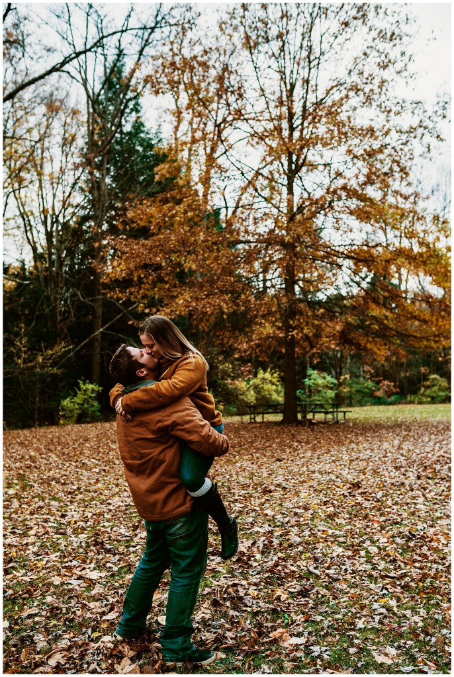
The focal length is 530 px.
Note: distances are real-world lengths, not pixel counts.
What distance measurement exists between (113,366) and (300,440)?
10.3 m

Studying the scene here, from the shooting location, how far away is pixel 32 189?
1938 cm

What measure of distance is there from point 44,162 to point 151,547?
18.8 m

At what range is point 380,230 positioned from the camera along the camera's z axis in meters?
14.5

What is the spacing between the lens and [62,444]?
1245cm

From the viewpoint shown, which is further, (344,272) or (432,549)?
(344,272)

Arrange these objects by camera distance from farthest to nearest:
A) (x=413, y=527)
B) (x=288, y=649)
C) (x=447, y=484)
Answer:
(x=447, y=484)
(x=413, y=527)
(x=288, y=649)

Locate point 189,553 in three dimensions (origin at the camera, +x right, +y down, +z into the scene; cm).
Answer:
(-22, 124, 305)

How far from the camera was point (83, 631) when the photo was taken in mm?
3715

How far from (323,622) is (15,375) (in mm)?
15045

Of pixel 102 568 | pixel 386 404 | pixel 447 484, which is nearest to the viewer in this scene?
pixel 102 568

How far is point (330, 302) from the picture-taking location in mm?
15578

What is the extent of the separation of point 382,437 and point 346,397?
1421 cm

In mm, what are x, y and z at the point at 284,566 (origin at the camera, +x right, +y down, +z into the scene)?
(525, 2095, 4848)

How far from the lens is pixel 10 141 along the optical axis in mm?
17406

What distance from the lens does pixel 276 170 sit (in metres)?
14.4

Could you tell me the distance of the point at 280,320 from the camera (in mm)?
14969

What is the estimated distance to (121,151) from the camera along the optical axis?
2262cm

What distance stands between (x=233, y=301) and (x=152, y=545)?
11038mm

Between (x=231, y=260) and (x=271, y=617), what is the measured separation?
34.9 feet

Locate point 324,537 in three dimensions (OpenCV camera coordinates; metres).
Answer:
(1.04, 2.12, 5.62)

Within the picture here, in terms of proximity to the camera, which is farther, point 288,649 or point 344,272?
point 344,272

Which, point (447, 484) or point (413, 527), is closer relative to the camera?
point (413, 527)
